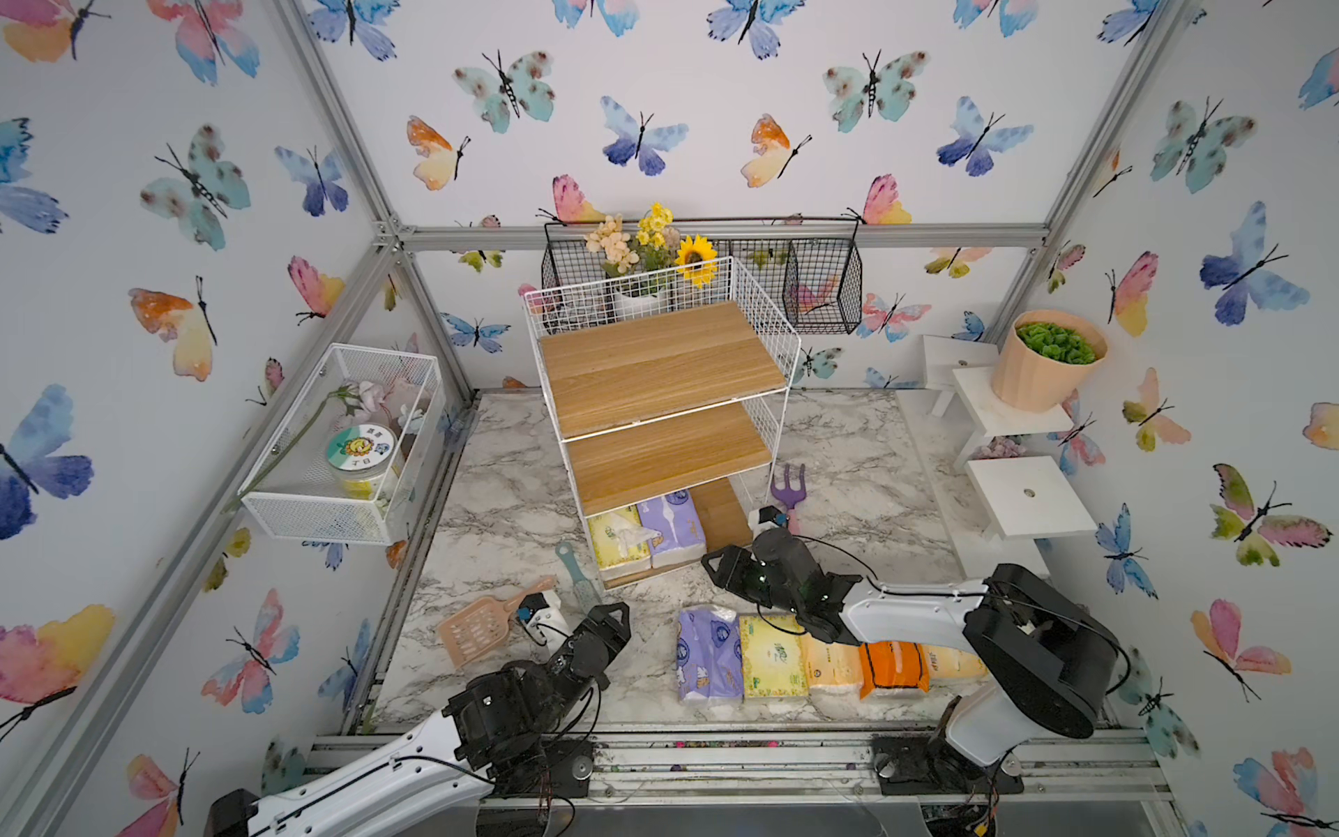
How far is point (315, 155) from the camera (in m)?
0.790
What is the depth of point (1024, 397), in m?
0.851
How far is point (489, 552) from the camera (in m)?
0.979
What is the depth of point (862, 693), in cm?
79.8
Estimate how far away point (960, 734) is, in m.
0.622
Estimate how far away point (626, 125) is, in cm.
83.5
